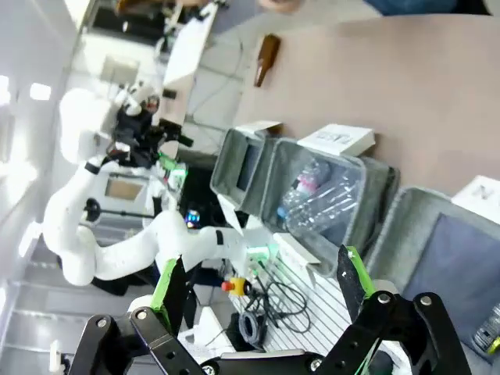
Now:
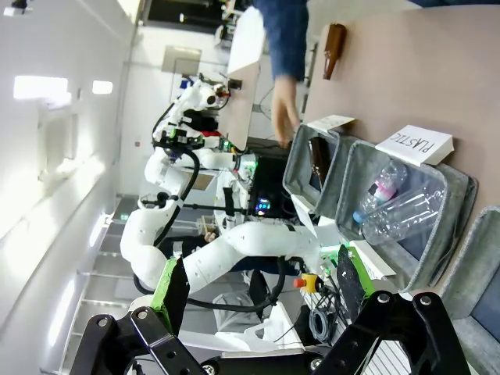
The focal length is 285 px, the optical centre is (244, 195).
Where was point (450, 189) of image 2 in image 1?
[369, 173]
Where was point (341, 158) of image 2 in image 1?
[266, 157]
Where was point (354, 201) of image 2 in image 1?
[278, 197]
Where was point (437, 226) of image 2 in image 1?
[358, 210]
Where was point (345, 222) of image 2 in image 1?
[270, 217]
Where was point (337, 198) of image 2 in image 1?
[262, 194]
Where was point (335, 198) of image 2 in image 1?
[260, 194]
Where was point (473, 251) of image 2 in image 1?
[395, 230]
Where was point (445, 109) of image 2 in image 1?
[367, 109]
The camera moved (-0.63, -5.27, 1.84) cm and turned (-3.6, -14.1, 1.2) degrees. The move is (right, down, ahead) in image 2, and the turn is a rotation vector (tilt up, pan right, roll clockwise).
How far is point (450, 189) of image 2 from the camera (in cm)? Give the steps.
Same point in image 1: (369, 173)
Lens distortion: too large to triangulate
Estimated depth ≈ 33.3 cm
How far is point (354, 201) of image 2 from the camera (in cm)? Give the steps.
Same point in image 1: (278, 197)
Lens distortion: too large to triangulate
Estimated depth ≈ 60.9 cm
